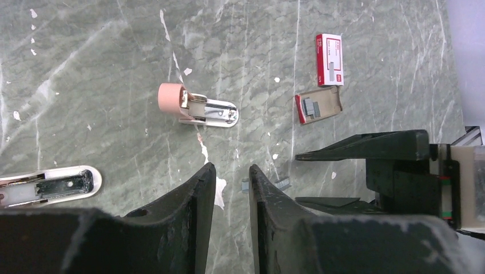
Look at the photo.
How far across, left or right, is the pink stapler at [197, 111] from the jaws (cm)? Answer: left 3.7
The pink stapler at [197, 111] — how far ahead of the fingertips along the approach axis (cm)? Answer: 8.9
